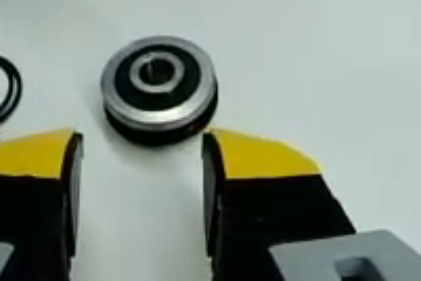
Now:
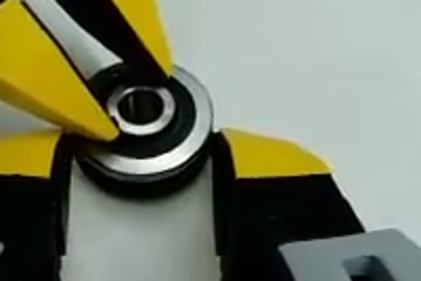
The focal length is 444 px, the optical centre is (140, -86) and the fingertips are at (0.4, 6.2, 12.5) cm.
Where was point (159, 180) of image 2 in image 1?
[172, 128]
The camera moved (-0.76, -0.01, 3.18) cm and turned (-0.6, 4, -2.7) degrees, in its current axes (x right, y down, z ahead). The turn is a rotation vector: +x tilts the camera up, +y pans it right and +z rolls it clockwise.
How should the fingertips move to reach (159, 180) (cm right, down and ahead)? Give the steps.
Match in image 1: (172, 128)
Lens distortion: too large to triangulate
Depth by eye ≈ 10.6 cm
Right of the camera ≈ 0.5 cm
Down from the camera ≈ 7.3 cm
From the fingertips = (right, down, depth) − fingertips = (0.5, 7.3, 10.6) − (0.4, 6.2, 12.5) = (0.1, 1.1, -1.9) cm
Between the fingers? maybe
